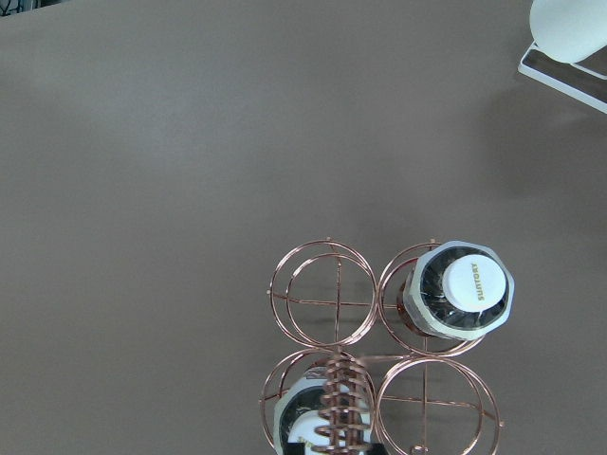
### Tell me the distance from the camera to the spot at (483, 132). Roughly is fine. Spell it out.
fifty centimetres

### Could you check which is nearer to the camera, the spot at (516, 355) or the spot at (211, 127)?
the spot at (516, 355)

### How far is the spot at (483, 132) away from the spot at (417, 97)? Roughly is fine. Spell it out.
nine centimetres

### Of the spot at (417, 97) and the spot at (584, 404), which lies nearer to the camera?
the spot at (584, 404)

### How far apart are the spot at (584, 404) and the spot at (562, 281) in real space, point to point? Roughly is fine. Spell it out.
twelve centimetres

